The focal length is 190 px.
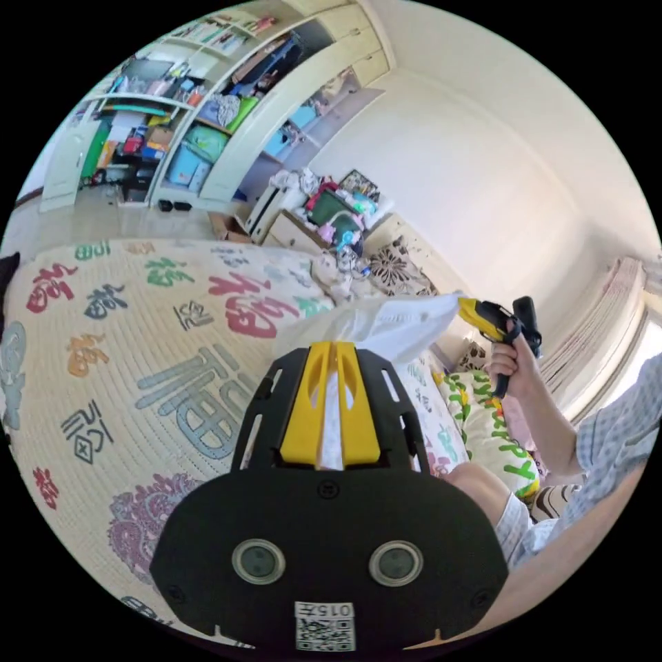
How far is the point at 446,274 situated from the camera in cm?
167.8

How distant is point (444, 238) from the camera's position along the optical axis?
1.61 m

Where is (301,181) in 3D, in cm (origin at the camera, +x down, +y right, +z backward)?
(-140.4, -30.2, -138.5)

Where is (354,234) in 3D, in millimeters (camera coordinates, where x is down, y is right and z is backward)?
(-901, 171, -1544)

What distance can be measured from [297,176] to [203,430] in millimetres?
1981

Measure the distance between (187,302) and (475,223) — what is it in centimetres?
232.5

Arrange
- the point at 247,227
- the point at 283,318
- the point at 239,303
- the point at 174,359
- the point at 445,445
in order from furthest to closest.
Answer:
the point at 247,227 > the point at 445,445 > the point at 283,318 > the point at 239,303 > the point at 174,359

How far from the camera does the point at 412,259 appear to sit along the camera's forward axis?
5.595 feet

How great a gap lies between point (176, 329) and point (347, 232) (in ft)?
5.11

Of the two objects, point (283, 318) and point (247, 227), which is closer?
point (283, 318)

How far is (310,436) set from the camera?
2.64 inches

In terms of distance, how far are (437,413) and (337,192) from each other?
74.51 inches

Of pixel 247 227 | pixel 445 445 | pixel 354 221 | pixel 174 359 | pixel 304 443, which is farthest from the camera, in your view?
pixel 247 227

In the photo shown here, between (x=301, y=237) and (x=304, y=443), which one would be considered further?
(x=301, y=237)

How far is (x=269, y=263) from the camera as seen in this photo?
69.0cm

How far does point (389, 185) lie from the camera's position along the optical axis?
1616 mm

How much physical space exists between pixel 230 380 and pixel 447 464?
2.532 feet

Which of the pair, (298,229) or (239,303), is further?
(298,229)

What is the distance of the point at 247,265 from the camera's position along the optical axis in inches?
22.73

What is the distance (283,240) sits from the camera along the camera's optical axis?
1.51 meters

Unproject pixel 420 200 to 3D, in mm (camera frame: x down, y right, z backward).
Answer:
(-1401, 886, -1565)

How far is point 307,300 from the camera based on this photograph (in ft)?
2.22

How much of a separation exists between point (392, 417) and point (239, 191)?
3.18 metres
